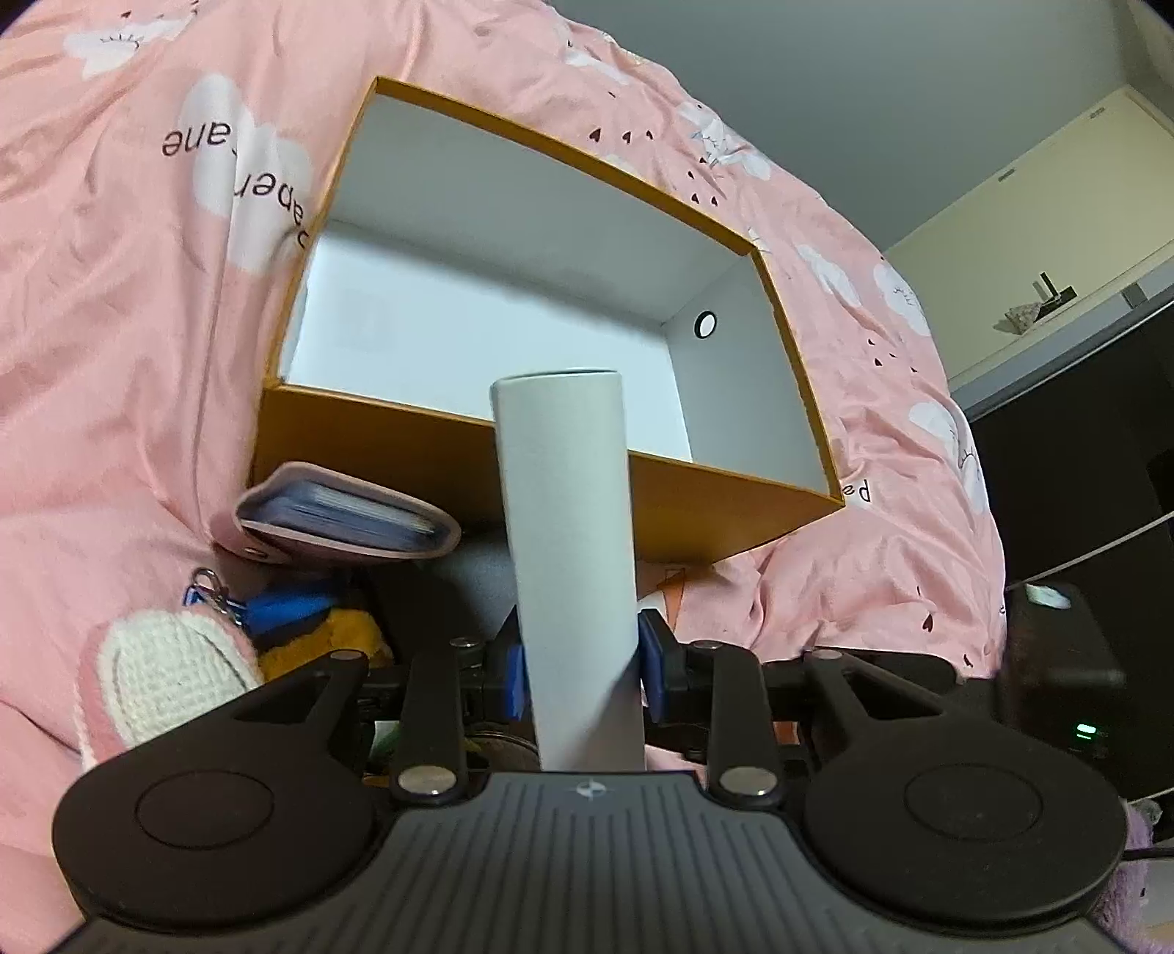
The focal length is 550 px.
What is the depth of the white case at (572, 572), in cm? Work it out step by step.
Real size ≈ 2.5 cm
Edges: (516, 578), (634, 567)
Size in the image = √((634 - 516)² + (578 - 567)²) = 119 px
Distance from the camera = focal length · real size / size in the image = 550 · 2.5 / 119 = 11.6 cm
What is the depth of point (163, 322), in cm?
19.5
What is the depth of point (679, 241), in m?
0.36
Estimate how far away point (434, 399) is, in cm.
30.5
